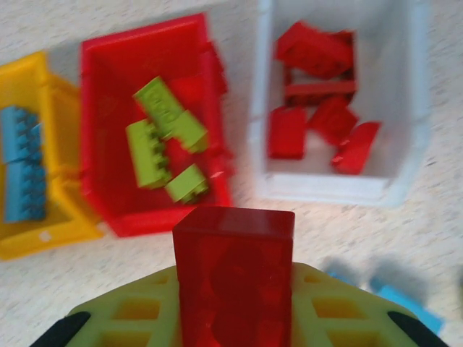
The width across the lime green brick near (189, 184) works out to 2.6 centimetres.
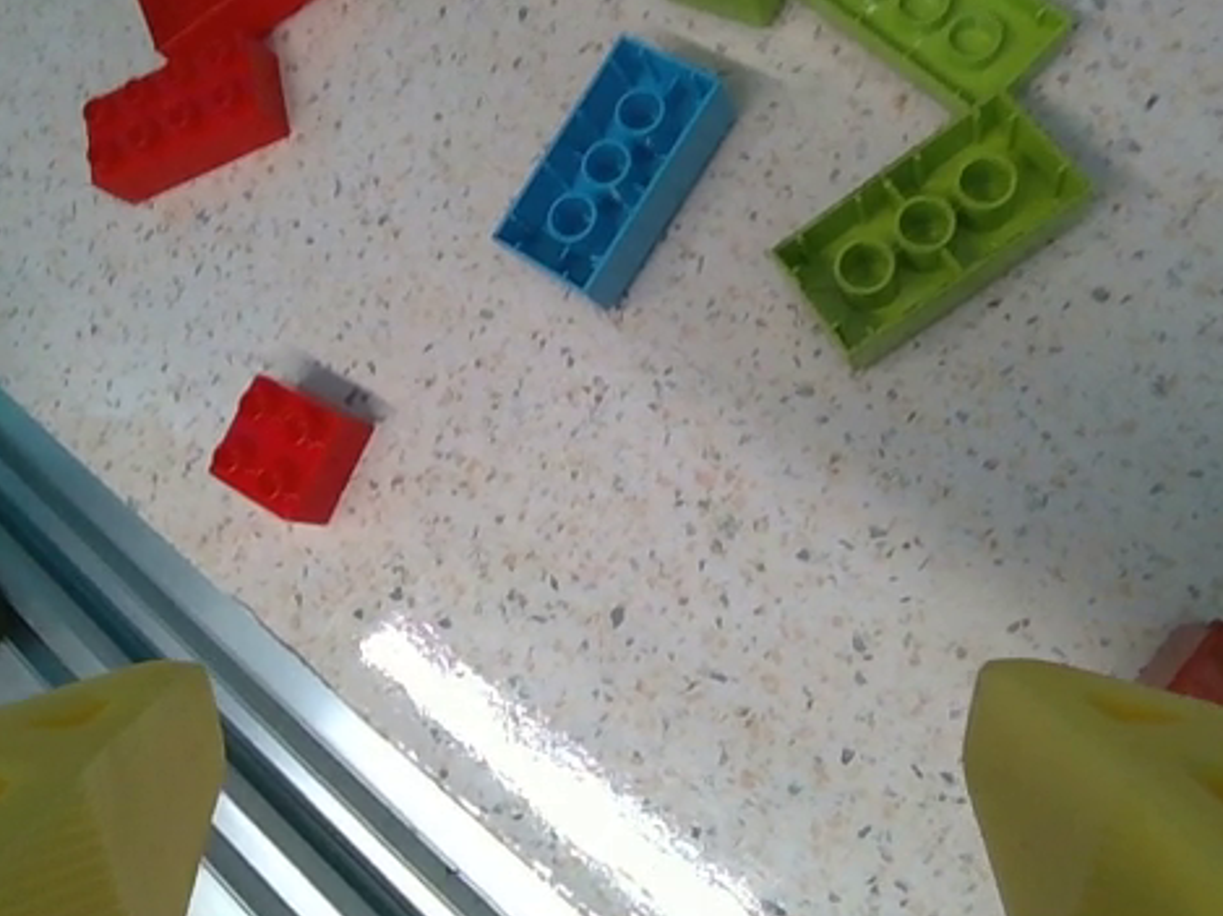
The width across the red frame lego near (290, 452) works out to 3.6 centimetres.
